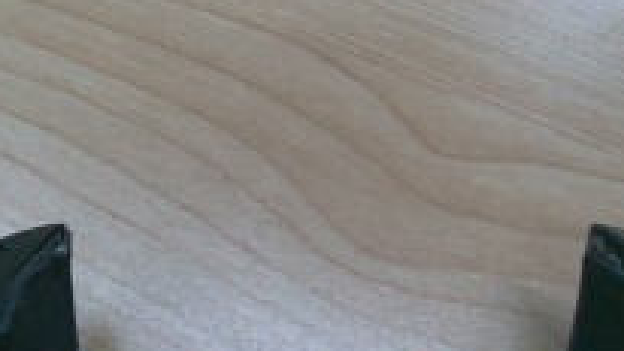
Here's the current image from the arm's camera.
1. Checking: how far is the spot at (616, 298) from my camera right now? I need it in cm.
8.2 centimeters
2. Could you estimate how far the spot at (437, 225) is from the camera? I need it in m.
0.119 meters
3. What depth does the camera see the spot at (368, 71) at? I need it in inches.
5.4 inches
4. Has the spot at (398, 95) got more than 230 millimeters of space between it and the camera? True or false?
false
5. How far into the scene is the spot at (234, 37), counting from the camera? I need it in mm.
139 millimeters
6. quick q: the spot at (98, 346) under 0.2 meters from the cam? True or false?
true
